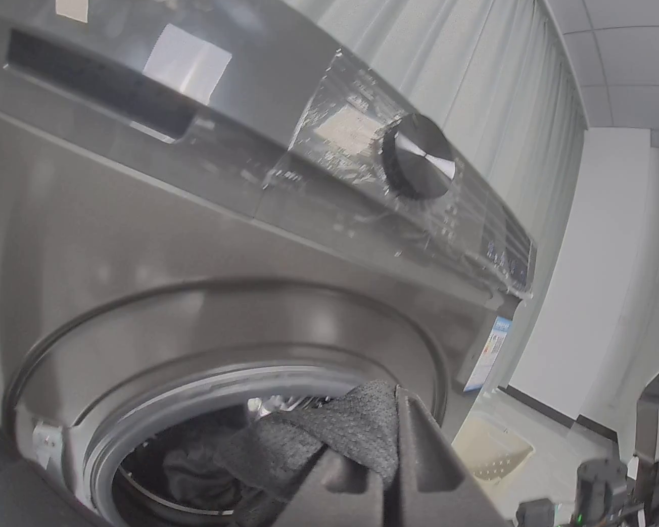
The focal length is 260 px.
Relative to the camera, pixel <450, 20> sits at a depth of 74.1 cm.
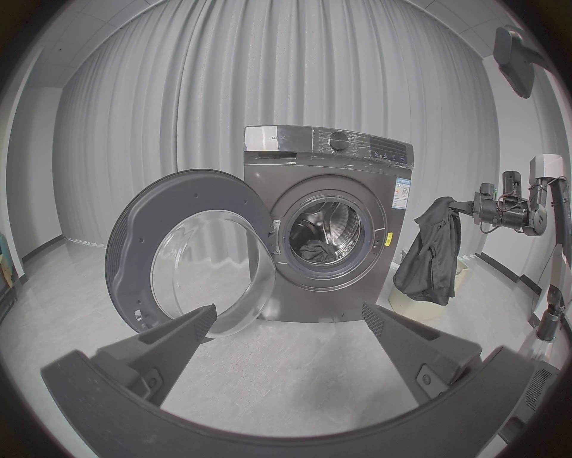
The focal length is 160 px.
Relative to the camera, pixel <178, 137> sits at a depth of 84.1 cm.
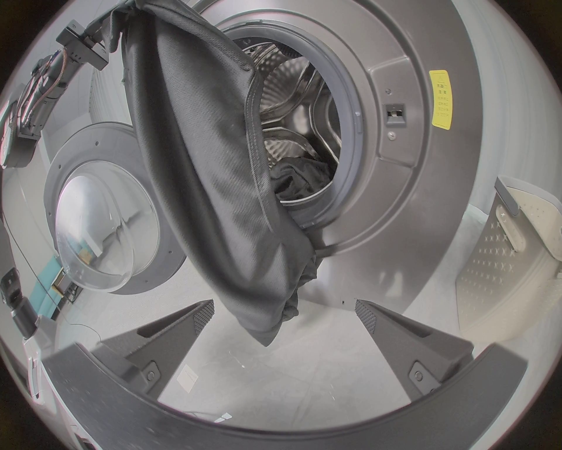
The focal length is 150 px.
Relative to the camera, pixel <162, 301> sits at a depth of 59.6 cm.
